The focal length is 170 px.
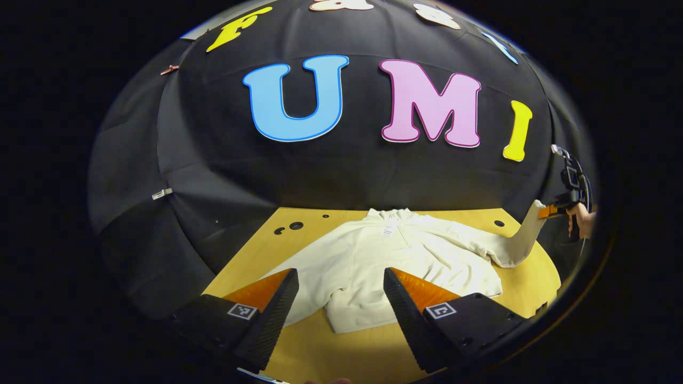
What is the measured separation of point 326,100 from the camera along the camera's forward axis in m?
0.418

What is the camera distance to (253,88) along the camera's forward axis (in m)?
0.396

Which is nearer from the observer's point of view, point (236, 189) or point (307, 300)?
point (307, 300)

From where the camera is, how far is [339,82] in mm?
385

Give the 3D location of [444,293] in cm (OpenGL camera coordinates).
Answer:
(7.4, -7.9, -8.6)

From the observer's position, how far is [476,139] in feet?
1.347

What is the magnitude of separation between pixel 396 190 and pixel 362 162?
0.576 ft

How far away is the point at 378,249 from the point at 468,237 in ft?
1.008

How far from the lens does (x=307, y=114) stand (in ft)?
1.476

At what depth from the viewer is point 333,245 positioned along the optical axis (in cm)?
49.8

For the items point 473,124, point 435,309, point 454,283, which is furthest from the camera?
point 473,124

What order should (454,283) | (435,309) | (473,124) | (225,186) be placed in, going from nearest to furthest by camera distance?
(435,309)
(454,283)
(473,124)
(225,186)

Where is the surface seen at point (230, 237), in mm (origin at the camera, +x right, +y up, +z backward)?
(-504, -212, -647)

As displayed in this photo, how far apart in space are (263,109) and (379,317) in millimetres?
696

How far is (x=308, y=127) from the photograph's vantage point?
1.540 ft

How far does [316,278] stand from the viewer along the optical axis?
14.50 inches

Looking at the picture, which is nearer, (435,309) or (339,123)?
(435,309)

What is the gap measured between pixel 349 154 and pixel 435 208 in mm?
431

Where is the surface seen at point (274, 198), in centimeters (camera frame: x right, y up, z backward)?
(-28.2, -0.9, -68.9)

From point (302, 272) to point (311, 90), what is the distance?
573 mm

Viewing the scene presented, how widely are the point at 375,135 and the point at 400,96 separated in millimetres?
161

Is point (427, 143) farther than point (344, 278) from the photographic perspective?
Yes

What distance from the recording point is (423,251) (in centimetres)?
43.4
